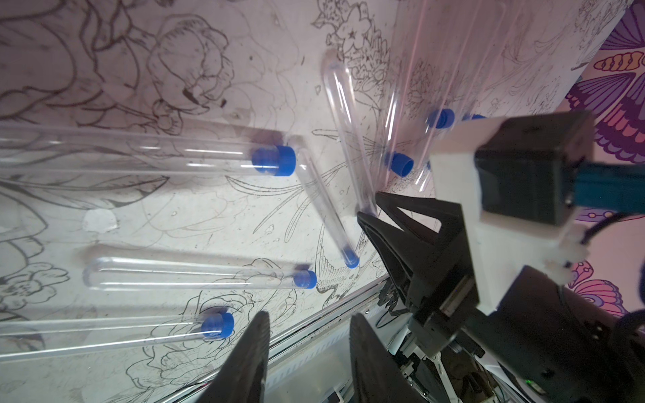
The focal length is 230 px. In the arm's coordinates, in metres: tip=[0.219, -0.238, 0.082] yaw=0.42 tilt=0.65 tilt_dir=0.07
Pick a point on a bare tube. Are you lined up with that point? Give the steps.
Bare tube: at (111, 273)
Going straight down, the gripper lands at: (245, 220)
Offset right in the picture ≈ -0.067 m
Offset up in the picture ≈ 0.004 m
Picture right, in the arm's axes = (cos(yaw), sin(yaw)) = (cos(0.42), sin(0.42)) = (0.913, 0.408)
Picture up, in the arm's axes = (-sin(yaw), cos(yaw)) = (-0.408, 0.913)
Move = offset right × picture right + offset up × picture up = -0.067 × (0.913, 0.408) + 0.004 × (-0.408, 0.913) = (-0.063, -0.024) m
New position = tip + move = (0.219, -0.238) + (-0.063, -0.024) = (0.156, -0.262) m
Length of the move = √((-0.063)² + (-0.024)²) = 0.067 m
Lined up (within 0.02 m)? 0.067 ≥ 0.02, so no
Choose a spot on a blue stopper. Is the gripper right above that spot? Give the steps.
Blue stopper: at (218, 323)
Going straight down, the gripper lands at: (245, 220)
Offset right in the picture ≈ -0.037 m
Offset up in the picture ≈ -0.069 m
Picture right, in the arm's axes = (cos(yaw), sin(yaw)) = (cos(0.42), sin(0.42)) = (0.913, 0.408)
Picture up, in the arm's axes = (-sin(yaw), cos(yaw)) = (-0.408, 0.913)
Move = offset right × picture right + offset up × picture up = -0.037 × (0.913, 0.408) + (-0.069) × (-0.408, 0.913) = (-0.006, -0.078) m
New position = tip + move = (0.219, -0.238) + (-0.006, -0.078) = (0.213, -0.316) m
Length of the move = √((-0.006)² + (-0.078)²) = 0.078 m
Lined up (within 0.02 m)? 0.078 ≥ 0.02, so no
